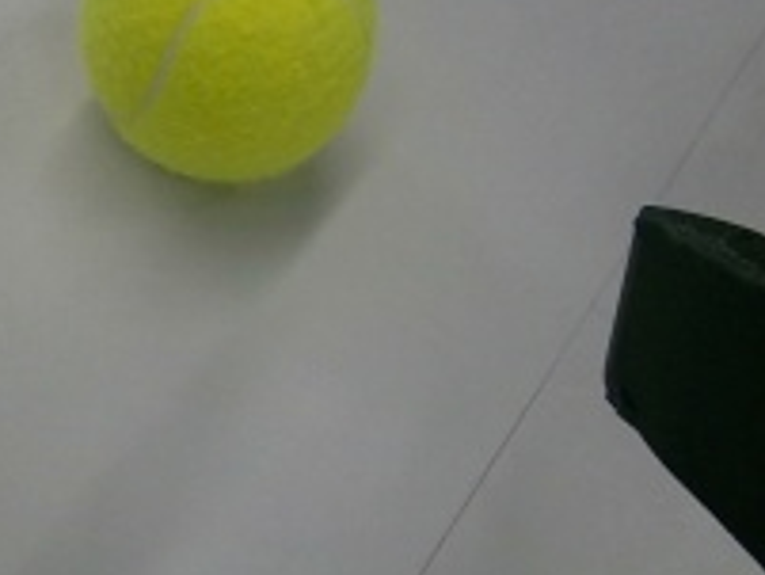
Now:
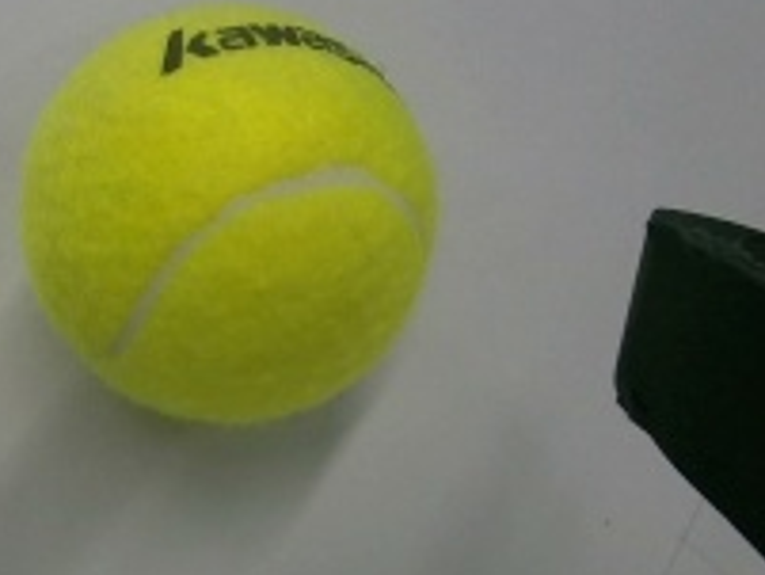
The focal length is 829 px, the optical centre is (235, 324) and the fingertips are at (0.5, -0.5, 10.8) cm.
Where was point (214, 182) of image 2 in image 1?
out of view
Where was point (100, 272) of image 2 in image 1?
[139, 34]
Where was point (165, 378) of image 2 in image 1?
[183, 117]
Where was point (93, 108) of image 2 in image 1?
out of view
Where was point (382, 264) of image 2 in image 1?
[331, 28]
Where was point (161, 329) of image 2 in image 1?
[182, 70]
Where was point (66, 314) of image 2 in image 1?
[115, 76]
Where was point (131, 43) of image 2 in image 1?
out of view
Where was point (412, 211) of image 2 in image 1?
[353, 1]
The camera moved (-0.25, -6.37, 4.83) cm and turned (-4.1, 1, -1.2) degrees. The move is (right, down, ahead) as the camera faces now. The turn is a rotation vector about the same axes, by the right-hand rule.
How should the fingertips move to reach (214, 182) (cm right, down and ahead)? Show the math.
In image 1: out of view, so can't triangulate
Depth by eye ≈ 10.7 cm
Right of the camera = (x − centre x) × depth / focal length = (214 − 235) × 10.7 / 829 = -0.3 cm
Down from the camera = (y − centre y) × depth / focal length = (182 − 324) × 10.7 / 829 = -1.8 cm
Offset = (right, down, depth) − fingertips = (-0.3, -1.8, 10.7) − (0.5, -0.5, 10.8) = (-0.8, -1.3, -0.1) cm
Is that point where the fingertips would close? maybe
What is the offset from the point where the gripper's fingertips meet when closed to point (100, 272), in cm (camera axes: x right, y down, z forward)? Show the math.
In image 1: (139, 34)
Lens distortion: small
With the camera's turn undone = (139, 34) rotated by (4.1, -1, 1.2) degrees = (128, -37)
Shift in y = -37 − 272 = -309 px
Pixels from centre = -37 − 324 = -361 px
Depth = (focal length × move down − pixels from centre × move ahead) / shift = (829 × (-6.37) − (-361) × 4.83) / (-309) = (-5280.73 − (-1743.63)) / (-309) = -3537.1 / (-309) = 11.4 cm
Right of the camera = (x − centre x) × depth / focal length = (100 − 235) × 11.4 / 829 = -1.9 cm
Down from the camera = (y − centre y) × depth / focal length = (272 − 324) × 11.4 / 829 = -0.7 cm
Offset = (right, down, depth) − fingertips = (-1.9, -0.7, 11.4) − (0.5, -0.5, 10.8) = (-2.4, -0.2, 0.6) cm
Is that point where the fingertips would close? maybe
